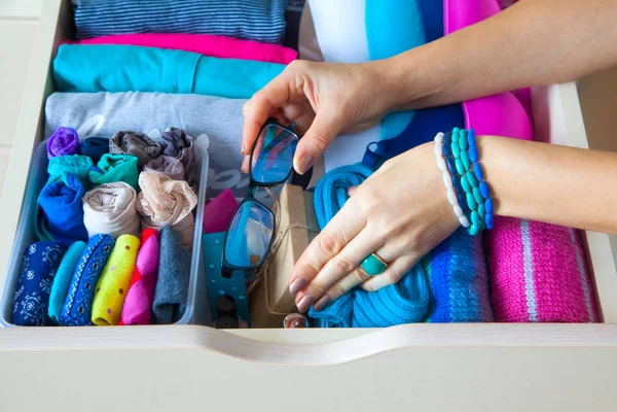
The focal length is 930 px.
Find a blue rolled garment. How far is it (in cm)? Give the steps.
Pixel: (156, 71)
Opposite edges: (53, 65), (274, 77)
Span in the image = √((274 - 53)² + (77 - 65)²) = 221 px
Actual span ≈ 20.5 cm
Distance from the camera = focal length · actual span / span in the image = 930 · 20.5 / 221 = 86.3 cm
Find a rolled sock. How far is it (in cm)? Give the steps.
Pixel: (171, 278)
Opposite edges: (169, 323), (173, 229)
Span in the image = √((173 - 169)² + (323 - 229)²) = 94 px
Actual span ≈ 7.2 cm
Distance from the camera = focal length · actual span / span in the image = 930 · 7.2 / 94 = 71.2 cm
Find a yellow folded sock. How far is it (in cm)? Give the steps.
Pixel: (115, 281)
Opposite edges: (101, 325), (131, 235)
Span in the image = √((131 - 101)² + (325 - 235)²) = 95 px
Actual span ≈ 7.2 cm
Distance from the camera = focal length · actual span / span in the image = 930 · 7.2 / 95 = 70.5 cm
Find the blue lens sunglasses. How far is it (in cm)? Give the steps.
Pixel: (252, 210)
Opposite edges: (229, 276), (283, 126)
Span in the image = √((283 - 229)² + (276 - 126)²) = 159 px
Actual span ≈ 13.2 cm
Distance from the camera = focal length · actual span / span in the image = 930 · 13.2 / 159 = 77.2 cm
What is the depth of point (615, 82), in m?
0.99
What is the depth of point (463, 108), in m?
0.83
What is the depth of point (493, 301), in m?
0.72
